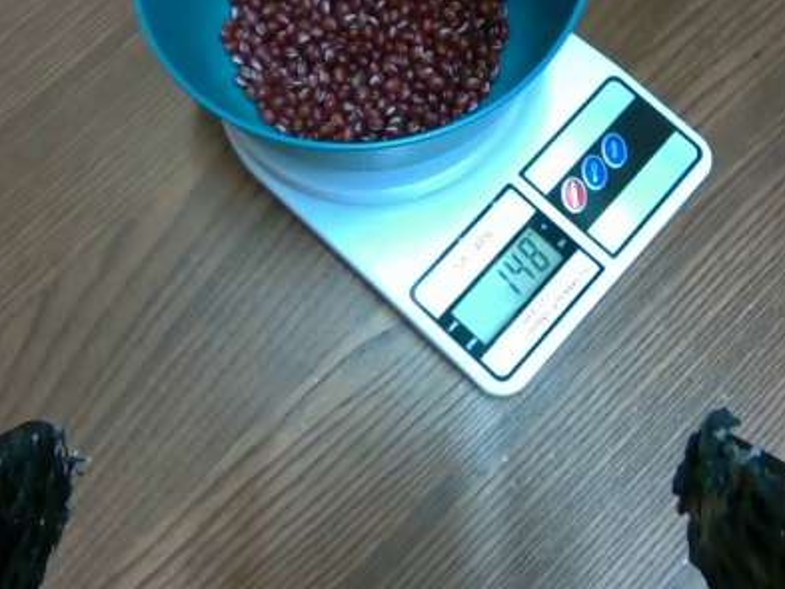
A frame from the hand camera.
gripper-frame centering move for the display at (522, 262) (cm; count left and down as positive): -6.0, 6.3
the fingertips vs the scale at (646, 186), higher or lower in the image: lower
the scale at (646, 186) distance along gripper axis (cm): 19.8
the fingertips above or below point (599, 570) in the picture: above
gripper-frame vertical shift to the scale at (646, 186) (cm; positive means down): 3.7
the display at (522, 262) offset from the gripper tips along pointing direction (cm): 17.4
